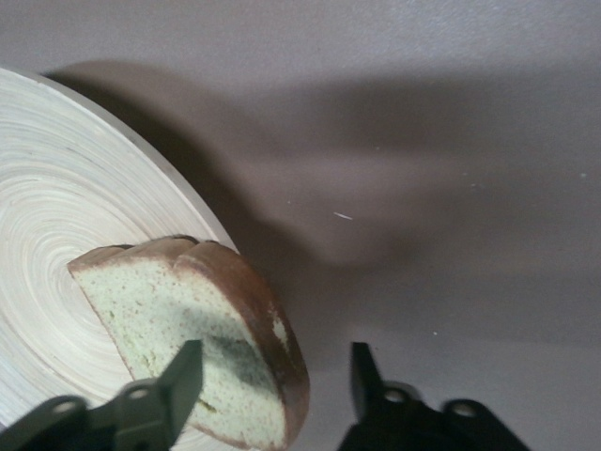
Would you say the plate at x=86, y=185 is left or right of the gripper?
Left.
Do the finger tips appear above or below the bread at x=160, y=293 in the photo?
Below.
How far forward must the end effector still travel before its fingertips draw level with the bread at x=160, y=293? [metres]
0.007 metres.
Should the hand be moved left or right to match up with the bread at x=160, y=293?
Left.
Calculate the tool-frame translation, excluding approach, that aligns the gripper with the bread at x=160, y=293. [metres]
Left 0.055 metres / up 0.028 metres.
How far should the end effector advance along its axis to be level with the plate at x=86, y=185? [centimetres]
4.2 centimetres.
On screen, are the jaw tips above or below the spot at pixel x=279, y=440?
Above.
